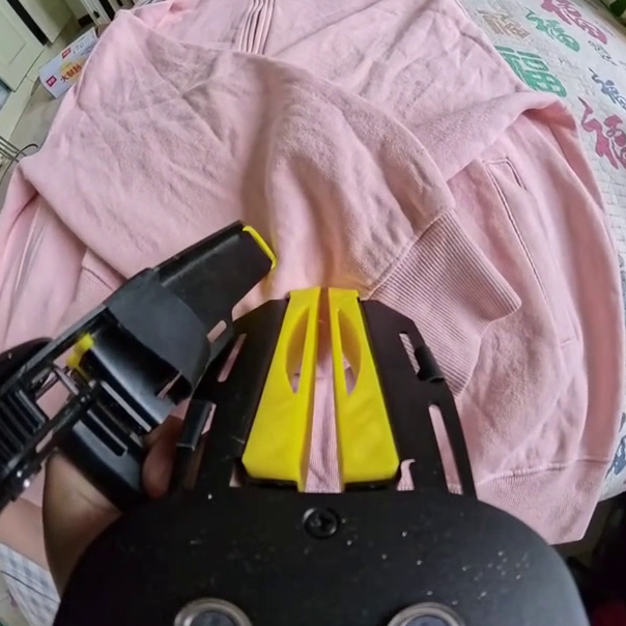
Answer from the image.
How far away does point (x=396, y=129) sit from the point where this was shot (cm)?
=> 17.7 centimetres.
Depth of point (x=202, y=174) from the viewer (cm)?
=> 21.5 centimetres.
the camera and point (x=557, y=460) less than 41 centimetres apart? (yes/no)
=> Yes.
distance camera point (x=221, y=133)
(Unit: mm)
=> 219 millimetres.
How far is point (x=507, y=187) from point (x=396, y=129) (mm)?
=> 103 millimetres.
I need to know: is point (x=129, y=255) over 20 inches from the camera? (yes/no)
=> No.
